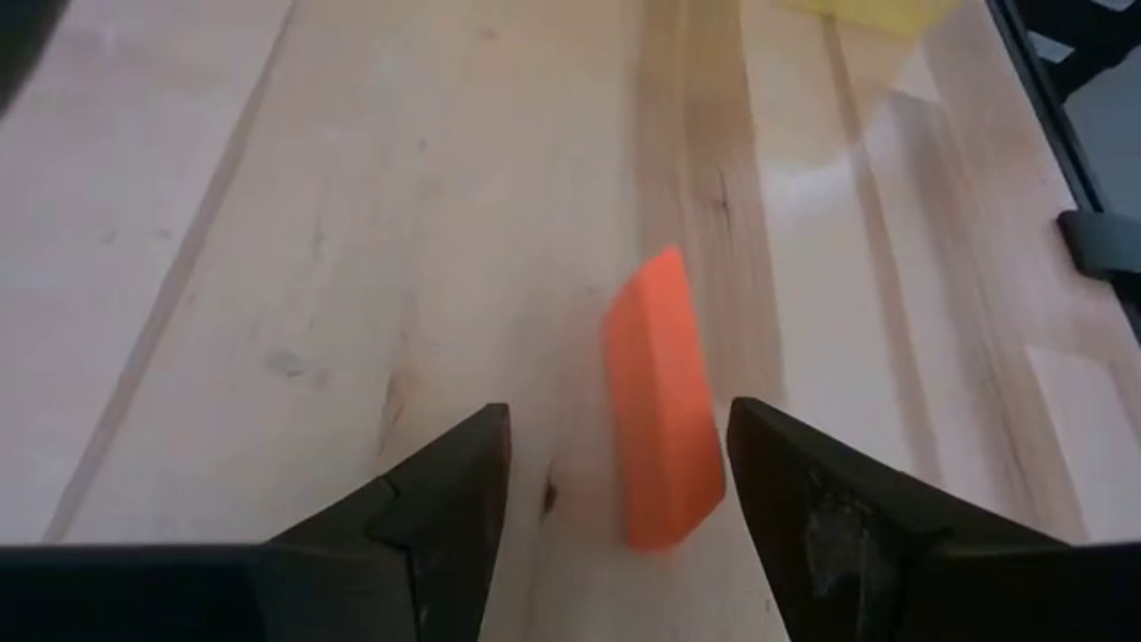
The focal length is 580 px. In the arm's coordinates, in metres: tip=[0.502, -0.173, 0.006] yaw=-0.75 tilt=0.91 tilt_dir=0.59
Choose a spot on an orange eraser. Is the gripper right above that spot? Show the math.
Orange eraser: pixel (664, 409)
Going straight down, the gripper lands at: (615, 440)
Gap right in the picture ≈ 0.005 m
Gap up in the picture ≈ 0.002 m
Picture right, in the arm's axes = (cos(yaw), sin(yaw)) = (cos(-0.75), sin(-0.75)) = (0.732, -0.682)
Picture up, in the arm's axes = (-sin(yaw), cos(yaw)) = (0.682, 0.732)
Move = gap right × picture right + gap up × picture up = 0.005 × (0.732, -0.682) + 0.002 × (0.682, 0.732) = (0.005, -0.002) m
New position = tip + move = (0.502, -0.173) + (0.005, -0.002) = (0.507, -0.175) m
Distance to move = √(0.005² + (-0.002)²) = 0.005 m
Lined up (within 0.02 m)? 0.005 < 0.02, so yes
